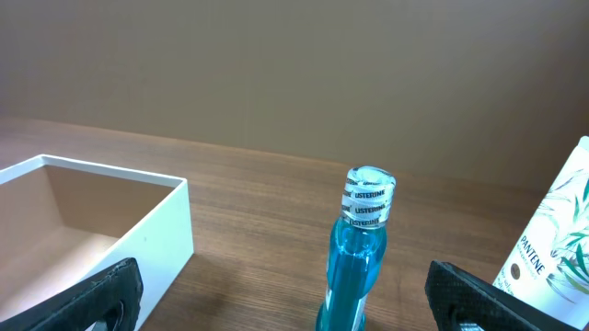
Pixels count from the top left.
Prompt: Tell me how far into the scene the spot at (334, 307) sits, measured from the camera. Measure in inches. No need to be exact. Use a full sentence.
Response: The z-distance from the camera to the spot at (334, 307) is 8 inches.

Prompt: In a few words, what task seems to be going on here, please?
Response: Possibly putting tabletop items into a box.

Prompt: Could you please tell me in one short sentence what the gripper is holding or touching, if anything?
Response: The gripper does not appear to be holding or touching anything.

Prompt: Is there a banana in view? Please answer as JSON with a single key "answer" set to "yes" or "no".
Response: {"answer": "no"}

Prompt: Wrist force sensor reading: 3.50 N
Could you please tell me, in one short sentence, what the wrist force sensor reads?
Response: The wrist force sensor reads 3.50 N.

